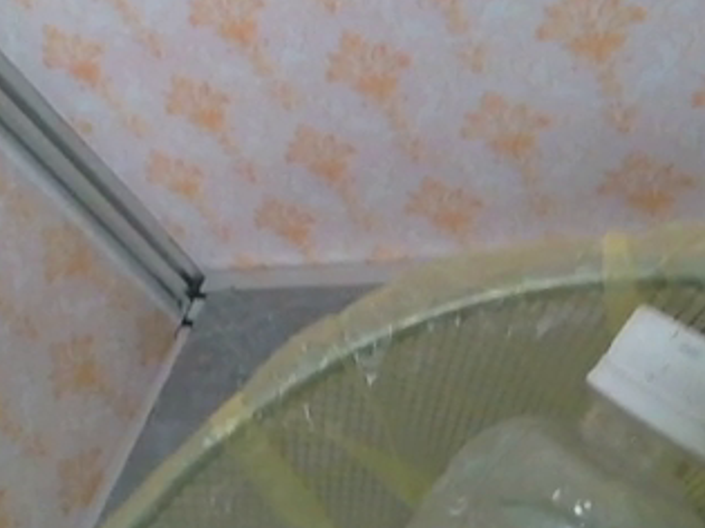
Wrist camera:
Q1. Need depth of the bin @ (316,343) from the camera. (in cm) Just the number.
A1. 22.2

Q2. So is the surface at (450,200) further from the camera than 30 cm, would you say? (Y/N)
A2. Y

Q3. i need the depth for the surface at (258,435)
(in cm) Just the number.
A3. 22.2

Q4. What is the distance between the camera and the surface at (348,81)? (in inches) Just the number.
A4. 22.0

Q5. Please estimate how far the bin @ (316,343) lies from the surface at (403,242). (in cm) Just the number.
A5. 45.3

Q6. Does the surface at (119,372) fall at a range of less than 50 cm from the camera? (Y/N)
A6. N

